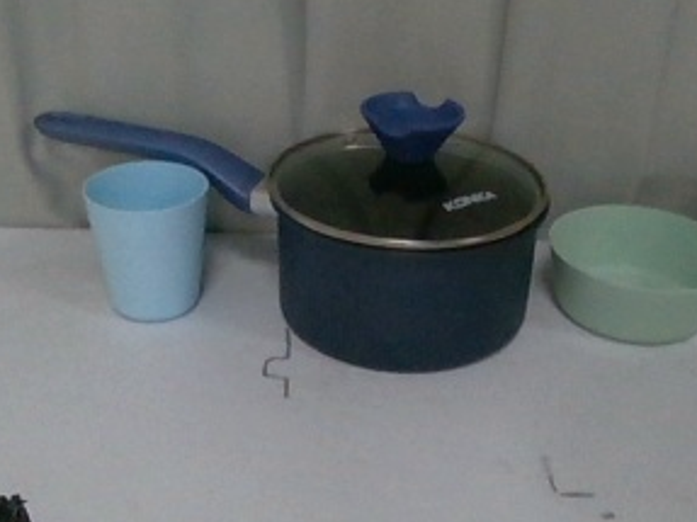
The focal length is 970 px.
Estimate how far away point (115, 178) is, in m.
0.629
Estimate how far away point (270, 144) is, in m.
0.674
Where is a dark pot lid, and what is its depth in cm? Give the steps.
Pixel: (338, 185)
Edge pixels: (268, 184), (546, 199)
Size in pixels = sqrt((546 - 268)^2 + (199 - 184)^2) = 278 px
Physical size ≈ 16.6 cm
Depth = focal length * physical size / size in pixels = 970 * 16.6 / 278 = 57.9 cm
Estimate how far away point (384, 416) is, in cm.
54.8
